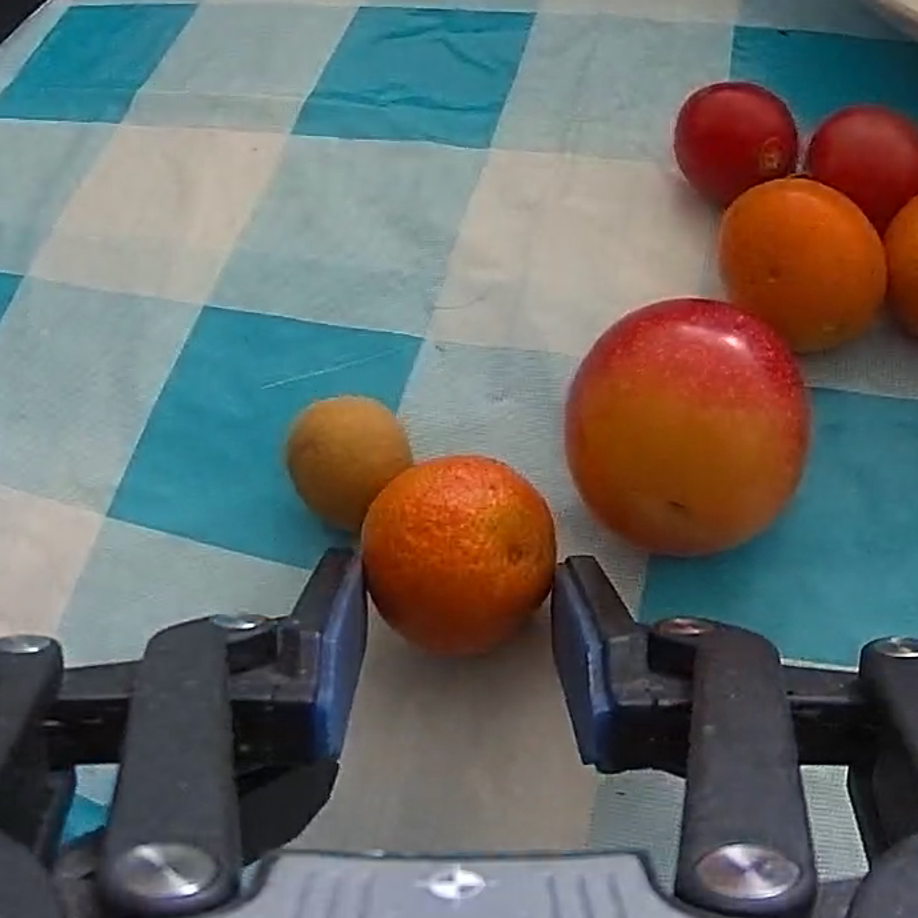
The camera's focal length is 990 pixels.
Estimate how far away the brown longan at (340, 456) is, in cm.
18.1
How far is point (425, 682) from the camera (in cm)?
16.6
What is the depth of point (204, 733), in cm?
7.4
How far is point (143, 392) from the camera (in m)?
0.214
